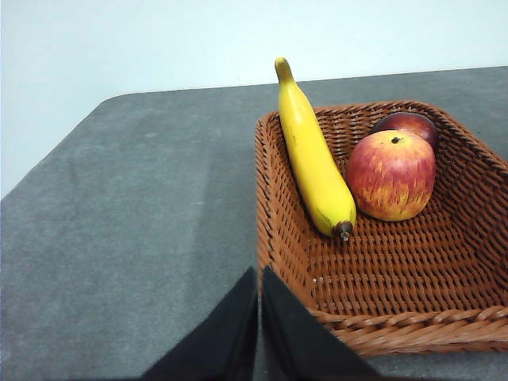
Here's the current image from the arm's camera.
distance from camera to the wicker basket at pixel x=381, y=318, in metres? 0.175
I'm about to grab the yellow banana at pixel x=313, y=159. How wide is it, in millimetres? 36
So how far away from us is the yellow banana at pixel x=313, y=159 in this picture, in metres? 0.316
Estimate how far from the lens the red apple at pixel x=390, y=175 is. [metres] 0.277
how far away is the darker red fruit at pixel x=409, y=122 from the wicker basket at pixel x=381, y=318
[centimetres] 21.8
